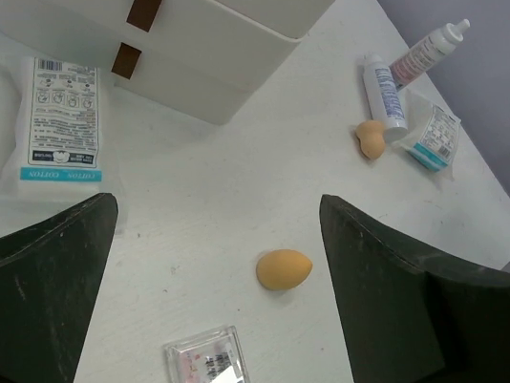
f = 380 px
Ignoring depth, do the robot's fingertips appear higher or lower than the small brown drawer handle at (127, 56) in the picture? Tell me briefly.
The robot's fingertips are lower in the picture.

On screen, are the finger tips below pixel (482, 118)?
Yes.

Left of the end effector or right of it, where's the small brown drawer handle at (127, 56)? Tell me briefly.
My answer: left.

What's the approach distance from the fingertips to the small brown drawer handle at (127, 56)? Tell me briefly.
The small brown drawer handle at (127, 56): 22.3 cm.

